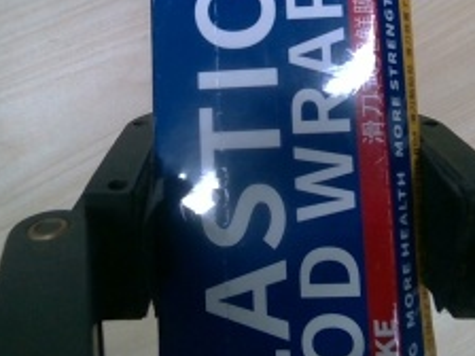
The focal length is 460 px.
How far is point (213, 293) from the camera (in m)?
0.068
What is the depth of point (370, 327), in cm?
6.6
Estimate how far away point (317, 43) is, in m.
0.071
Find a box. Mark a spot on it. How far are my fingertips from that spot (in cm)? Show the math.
Where the fingertips would meet: pixel (277, 147), depth: about 11.4 cm
Box: pixel (291, 293), depth: about 6.7 cm
Ahead = object depth - fingertip depth = 6.7 - 11.4 = -4.7 cm
Right of the fingertips: about -0.2 cm
Down from the fingertips: about 1.8 cm
Distance = sqrt(ahead^2 + right^2 + down^2) = sqrt((-4.7)^2 + (-0.2)^2 + 1.8^2) = 5.0 cm
